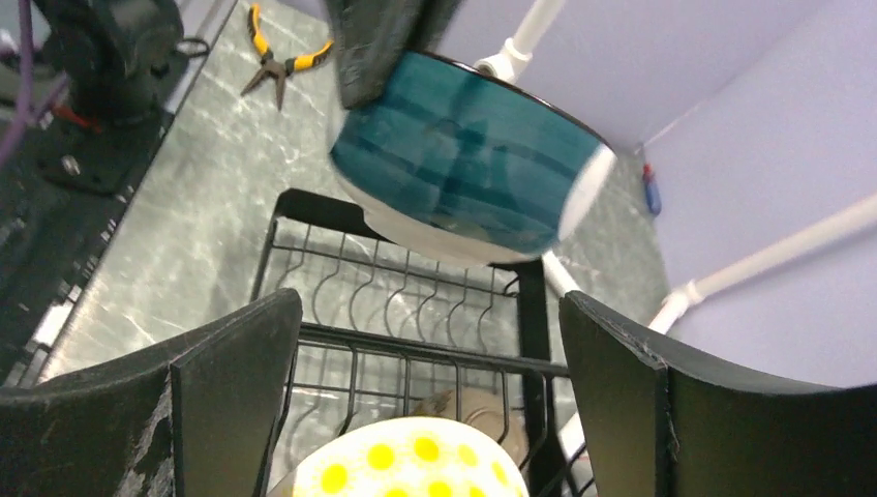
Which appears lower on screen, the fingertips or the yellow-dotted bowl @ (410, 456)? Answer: The yellow-dotted bowl @ (410, 456).
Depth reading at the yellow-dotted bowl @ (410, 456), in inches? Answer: Approx. 6.0 inches.
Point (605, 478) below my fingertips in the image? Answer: Yes.
